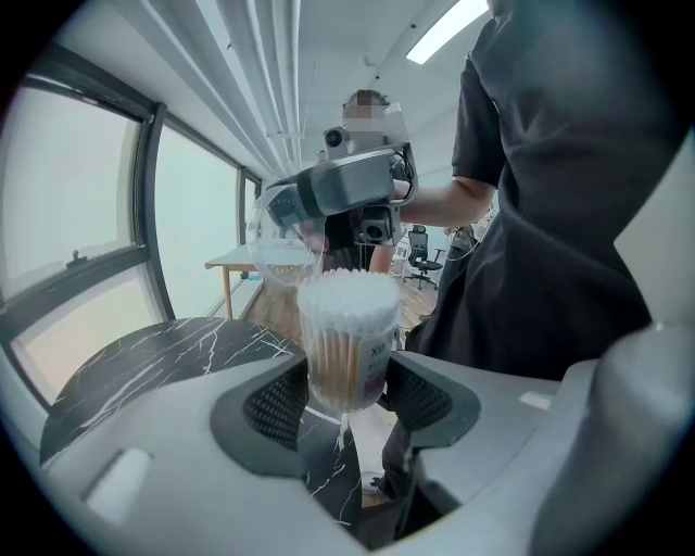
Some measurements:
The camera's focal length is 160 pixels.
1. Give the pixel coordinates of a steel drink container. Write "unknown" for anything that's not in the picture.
unknown
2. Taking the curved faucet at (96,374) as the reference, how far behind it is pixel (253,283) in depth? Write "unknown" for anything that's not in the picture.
unknown
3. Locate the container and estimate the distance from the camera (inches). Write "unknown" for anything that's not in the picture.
(349,337), 3.1 inches
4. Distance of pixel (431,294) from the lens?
About 101.0 inches
